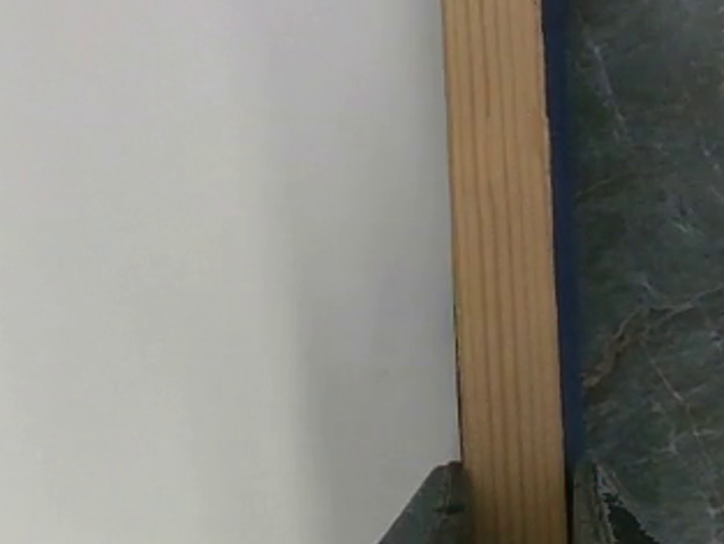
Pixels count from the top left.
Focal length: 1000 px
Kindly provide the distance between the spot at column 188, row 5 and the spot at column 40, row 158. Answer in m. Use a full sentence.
The spot at column 188, row 5 and the spot at column 40, row 158 are 0.042m apart.
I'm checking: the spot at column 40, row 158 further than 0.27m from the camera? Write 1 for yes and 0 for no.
0
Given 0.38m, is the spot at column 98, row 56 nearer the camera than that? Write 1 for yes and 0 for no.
1
